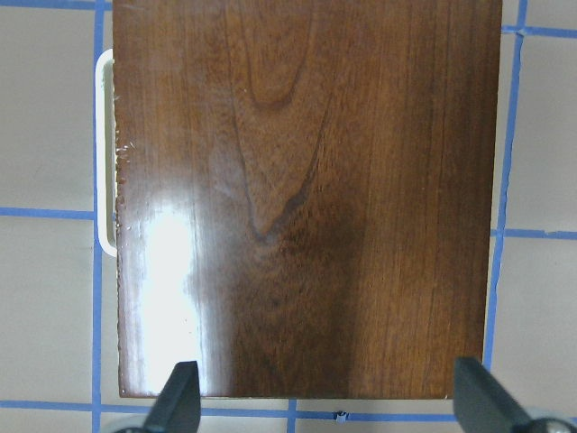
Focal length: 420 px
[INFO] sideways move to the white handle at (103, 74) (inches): left by 7.1
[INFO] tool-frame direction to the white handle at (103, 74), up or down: up
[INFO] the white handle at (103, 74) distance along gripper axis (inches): 9.0
